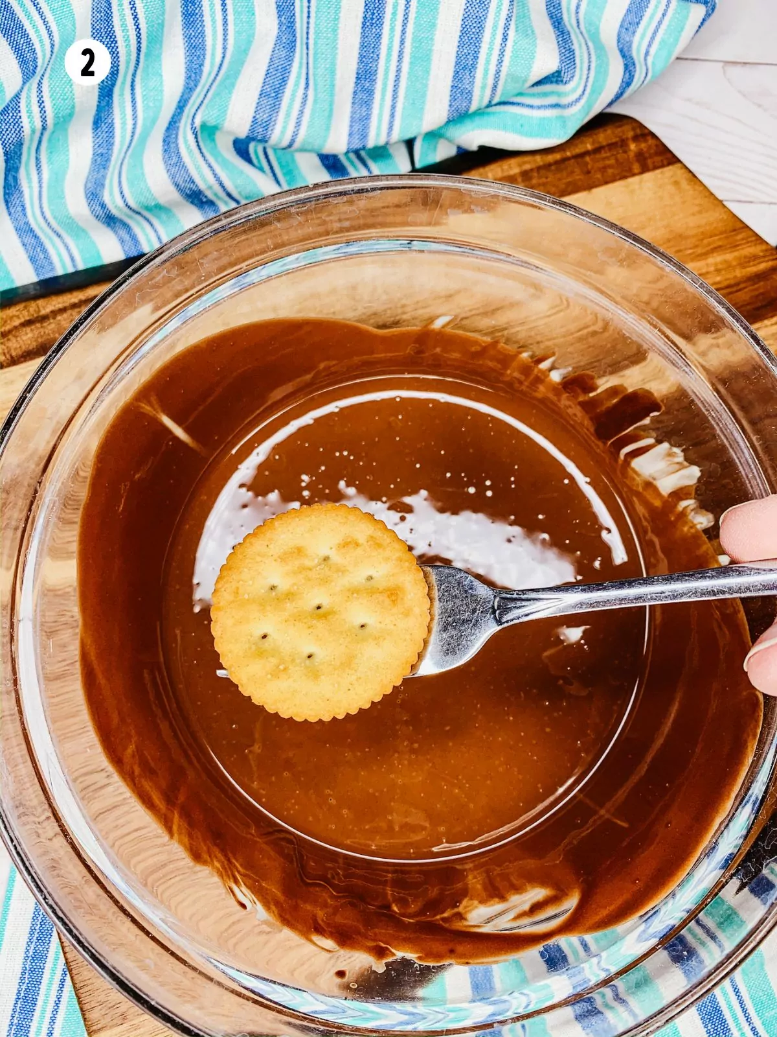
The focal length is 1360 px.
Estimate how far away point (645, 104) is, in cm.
31.1
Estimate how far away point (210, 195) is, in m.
0.31
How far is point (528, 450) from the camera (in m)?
0.32
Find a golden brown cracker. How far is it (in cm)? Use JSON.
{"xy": [320, 612], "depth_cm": 29.2}
